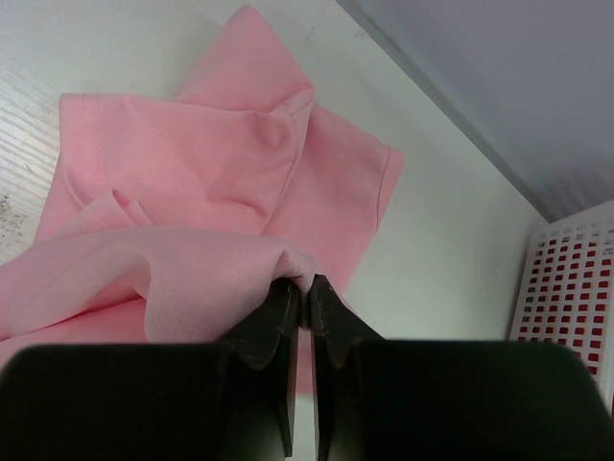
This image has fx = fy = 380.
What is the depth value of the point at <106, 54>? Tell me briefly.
205 mm or so.
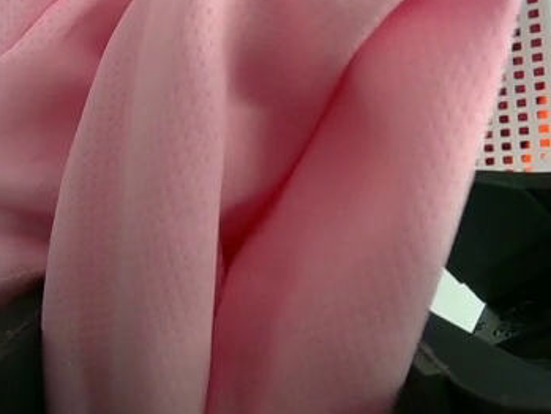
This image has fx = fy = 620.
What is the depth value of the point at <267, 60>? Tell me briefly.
86 mm or so.
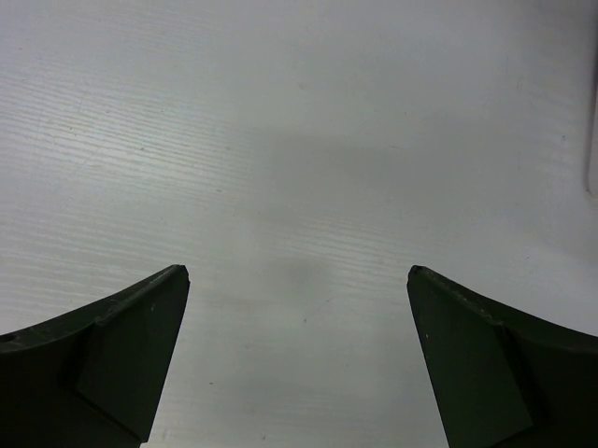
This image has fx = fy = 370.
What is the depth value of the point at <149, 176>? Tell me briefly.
208 mm or so.
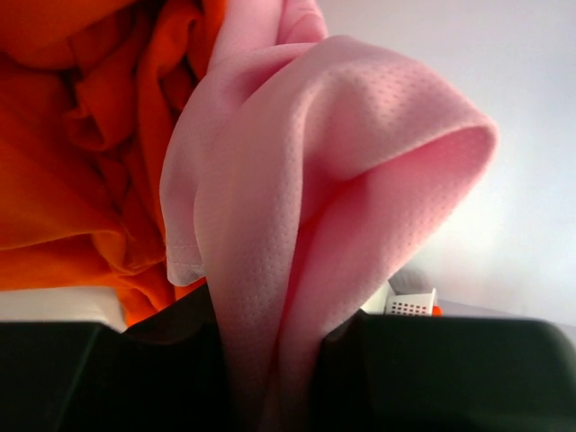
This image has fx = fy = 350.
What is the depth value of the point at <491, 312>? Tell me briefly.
957 mm or so.
